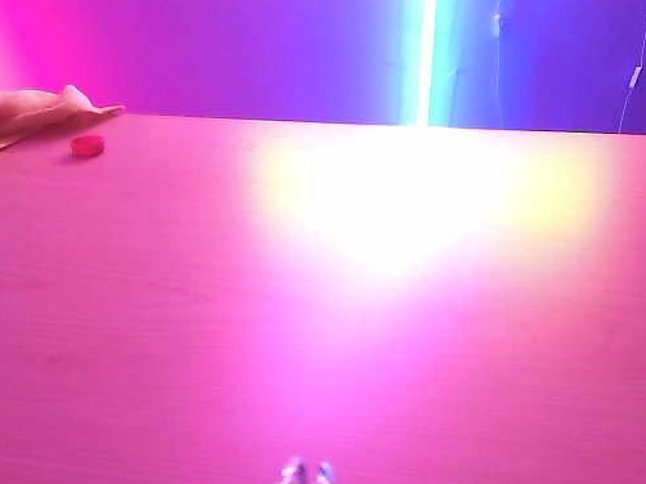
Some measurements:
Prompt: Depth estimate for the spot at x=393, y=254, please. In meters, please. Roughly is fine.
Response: 0.45 meters.

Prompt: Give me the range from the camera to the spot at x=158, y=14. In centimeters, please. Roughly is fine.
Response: 193 centimeters.

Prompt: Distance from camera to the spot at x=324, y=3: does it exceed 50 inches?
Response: Yes.

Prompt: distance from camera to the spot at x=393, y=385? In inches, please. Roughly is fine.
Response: 13 inches.

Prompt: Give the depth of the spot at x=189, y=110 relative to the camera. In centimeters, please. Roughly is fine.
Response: 207 centimeters.

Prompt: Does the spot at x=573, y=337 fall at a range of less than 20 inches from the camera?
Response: Yes.

